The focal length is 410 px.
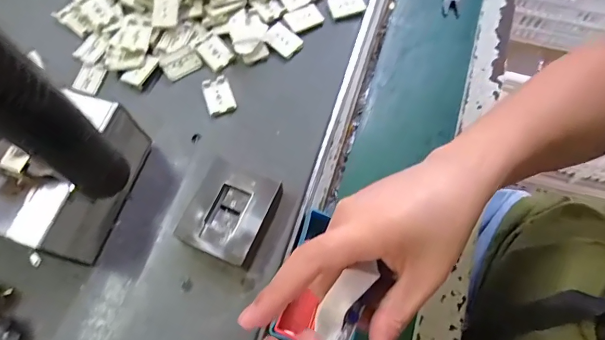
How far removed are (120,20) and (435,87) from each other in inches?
13.96

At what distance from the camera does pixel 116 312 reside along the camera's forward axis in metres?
0.35

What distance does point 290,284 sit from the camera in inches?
7.94

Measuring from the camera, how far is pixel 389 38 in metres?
0.48

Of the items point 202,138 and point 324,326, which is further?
point 202,138

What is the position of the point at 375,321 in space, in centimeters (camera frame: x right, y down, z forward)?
(4.1, 8.5, 23.0)

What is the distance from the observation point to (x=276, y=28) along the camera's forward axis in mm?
436

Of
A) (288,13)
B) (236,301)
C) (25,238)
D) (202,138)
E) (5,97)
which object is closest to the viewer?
(5,97)

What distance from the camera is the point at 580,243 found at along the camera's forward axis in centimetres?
35.5

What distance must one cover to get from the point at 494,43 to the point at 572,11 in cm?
57.6

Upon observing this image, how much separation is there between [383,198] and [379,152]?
20.6 cm

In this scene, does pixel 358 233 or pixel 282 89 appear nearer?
pixel 358 233

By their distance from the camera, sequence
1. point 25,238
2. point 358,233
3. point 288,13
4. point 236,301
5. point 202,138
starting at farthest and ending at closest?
point 288,13 > point 202,138 > point 236,301 > point 25,238 > point 358,233

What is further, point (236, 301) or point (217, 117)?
point (217, 117)

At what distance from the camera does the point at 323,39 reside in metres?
0.44

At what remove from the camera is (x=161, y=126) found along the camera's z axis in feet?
1.36

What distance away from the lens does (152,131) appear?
415mm

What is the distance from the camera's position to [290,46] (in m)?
0.43

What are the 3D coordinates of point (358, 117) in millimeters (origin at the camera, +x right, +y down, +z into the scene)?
(63, -59, 461)

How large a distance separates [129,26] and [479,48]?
387 mm

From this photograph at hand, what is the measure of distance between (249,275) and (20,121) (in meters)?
0.22

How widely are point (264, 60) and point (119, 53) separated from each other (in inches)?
5.89

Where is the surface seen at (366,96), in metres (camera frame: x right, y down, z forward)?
(0.074, -0.084, 0.470)
